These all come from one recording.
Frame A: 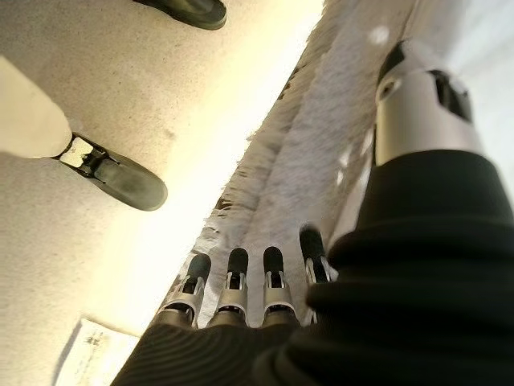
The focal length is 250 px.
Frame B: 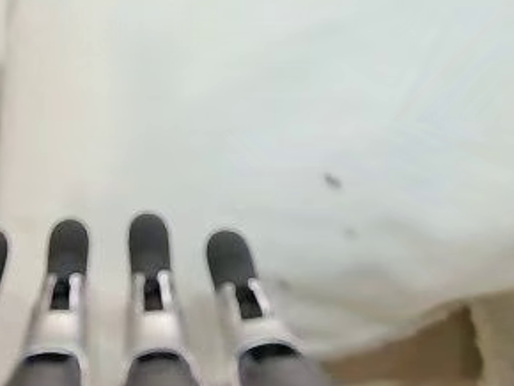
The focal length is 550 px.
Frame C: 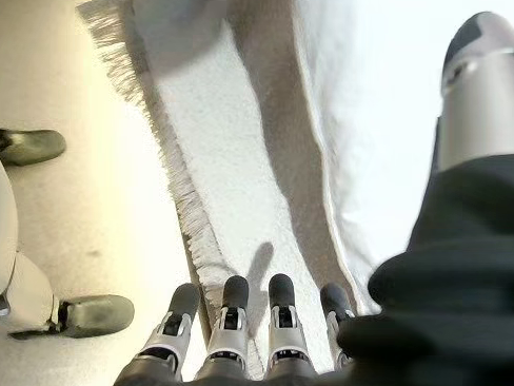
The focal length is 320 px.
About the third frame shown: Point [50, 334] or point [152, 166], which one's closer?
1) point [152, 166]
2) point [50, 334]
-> 2) point [50, 334]
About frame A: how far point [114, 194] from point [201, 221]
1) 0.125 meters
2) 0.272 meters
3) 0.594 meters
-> 1) 0.125 meters
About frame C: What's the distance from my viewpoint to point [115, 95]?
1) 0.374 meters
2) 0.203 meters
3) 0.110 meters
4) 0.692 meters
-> 4) 0.692 meters
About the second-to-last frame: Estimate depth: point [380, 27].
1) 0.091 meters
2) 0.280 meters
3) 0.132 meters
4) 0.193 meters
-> 2) 0.280 meters
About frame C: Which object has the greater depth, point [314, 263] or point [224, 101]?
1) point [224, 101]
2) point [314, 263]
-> 1) point [224, 101]
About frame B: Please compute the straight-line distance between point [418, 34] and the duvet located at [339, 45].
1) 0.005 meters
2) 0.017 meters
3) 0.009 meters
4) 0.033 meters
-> 4) 0.033 meters
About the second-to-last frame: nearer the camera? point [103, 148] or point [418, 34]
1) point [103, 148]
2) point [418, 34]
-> 1) point [103, 148]
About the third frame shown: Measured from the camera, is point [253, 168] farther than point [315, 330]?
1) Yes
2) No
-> 1) Yes
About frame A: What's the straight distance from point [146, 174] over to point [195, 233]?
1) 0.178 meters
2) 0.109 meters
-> 2) 0.109 meters
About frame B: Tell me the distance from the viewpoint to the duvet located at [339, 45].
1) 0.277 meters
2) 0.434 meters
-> 1) 0.277 meters
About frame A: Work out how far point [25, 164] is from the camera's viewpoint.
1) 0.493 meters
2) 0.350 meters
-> 2) 0.350 meters
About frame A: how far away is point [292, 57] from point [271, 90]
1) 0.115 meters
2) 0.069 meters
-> 2) 0.069 meters
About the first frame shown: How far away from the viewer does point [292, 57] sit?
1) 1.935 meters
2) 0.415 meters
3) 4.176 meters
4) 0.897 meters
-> 2) 0.415 meters
